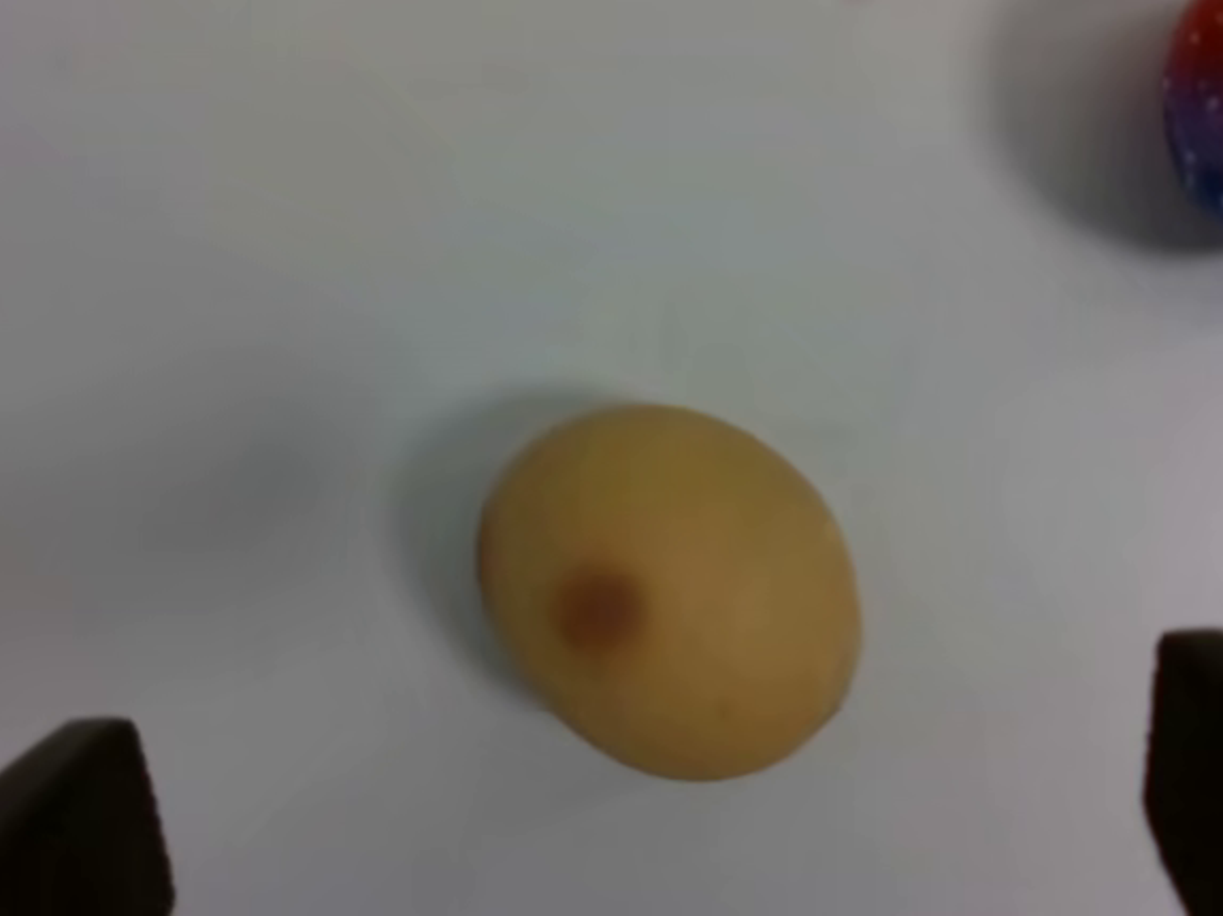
How far is the ball from where the picture was taken?
=> 23.3 cm
Planning a pinch grasp on the ball: how wide is it?
=> 7.8 cm
